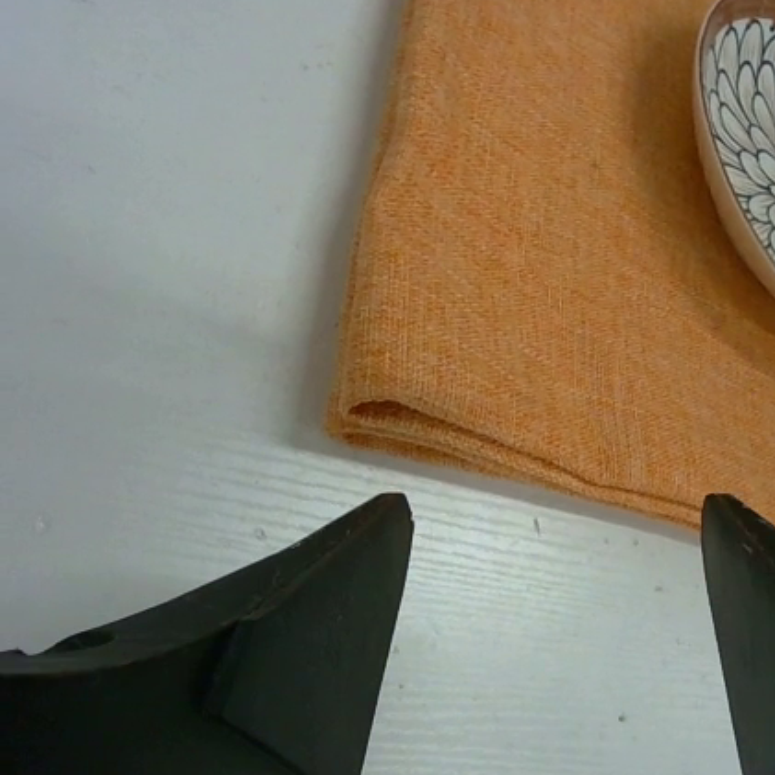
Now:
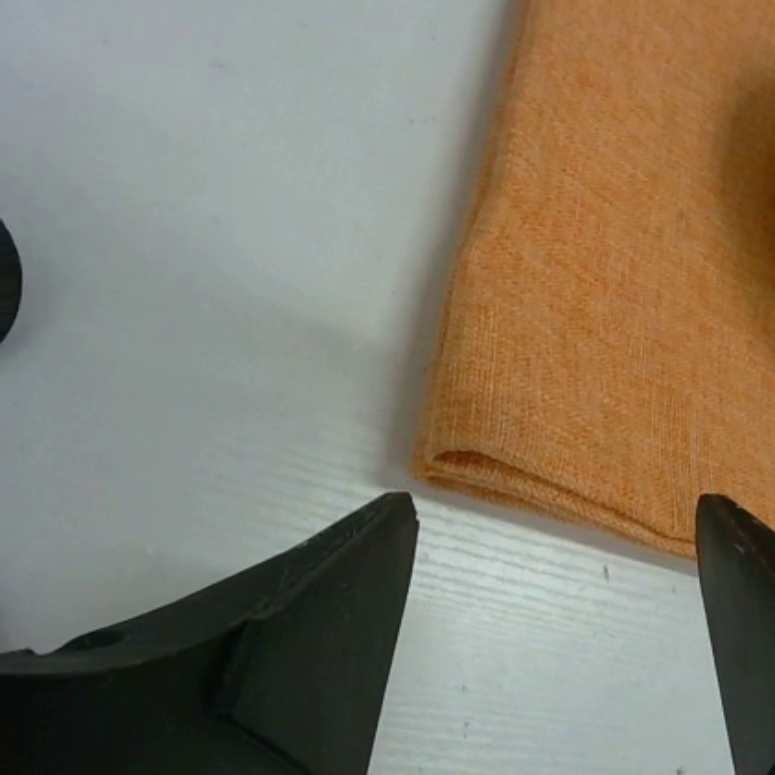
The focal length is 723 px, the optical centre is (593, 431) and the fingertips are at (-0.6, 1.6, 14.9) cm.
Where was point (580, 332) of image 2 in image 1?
[497, 282]
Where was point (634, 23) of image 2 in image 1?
out of view
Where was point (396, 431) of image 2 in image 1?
[307, 389]
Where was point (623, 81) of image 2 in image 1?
[527, 28]
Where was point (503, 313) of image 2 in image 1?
[414, 262]
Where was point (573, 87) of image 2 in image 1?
[475, 31]
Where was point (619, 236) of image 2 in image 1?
[531, 186]
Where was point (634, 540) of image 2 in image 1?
[563, 490]
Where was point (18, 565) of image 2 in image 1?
out of view
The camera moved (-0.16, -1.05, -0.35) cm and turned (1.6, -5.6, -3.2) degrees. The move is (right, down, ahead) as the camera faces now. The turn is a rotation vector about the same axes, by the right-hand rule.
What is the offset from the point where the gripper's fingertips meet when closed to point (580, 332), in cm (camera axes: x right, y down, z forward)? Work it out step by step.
Match in image 1: (497, 282)
Lens distortion: small
Without the rotation = (497, 282) rotated by (-1.6, 5.6, 3.2) degrees = (576, 301)
Shift in y = 301 − 332 = -31 px
Pixels from centre = 301 − 431 = -130 px
Depth = (focal length × move down − pixels from centre × move ahead) ÷ shift = (723 × (-1.05) − (-130) × (-0.35)) ÷ (-31) = (-759.15 − 45.5) ÷ (-31) = -804.65 ÷ (-31) = 26.0 cm
Right of the camera = (x − centre x) × depth ÷ focal length = (580 − 593) × 26.0 ÷ 723 = -0.5 cm
Down from the camera = (y − centre y) × depth ÷ focal length = (332 − 431) × 26.0 ÷ 723 = -3.6 cm
From the fingertips = (right, down, depth) − fingertips = (-0.5, -3.6, 26.0) − (-0.6, 1.6, 14.9) = (0.1, -5.2, 11.1) cm
Would the fingertips close on that exact spot? no
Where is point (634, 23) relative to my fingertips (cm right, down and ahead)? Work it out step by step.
Match in image 1: out of view, so can't triangulate
Depth by eye ≈ 30.9 cm
Right of the camera ≈ 1.7 cm
Down from the camera ≈ -17.7 cm
From the fingertips = (right, down, depth) − fingertips = (1.7, -17.7, 30.9) − (-0.6, 1.6, 14.9) = (2.3, -19.3, 16.0) cm
Would the fingertips close on that exact spot? no
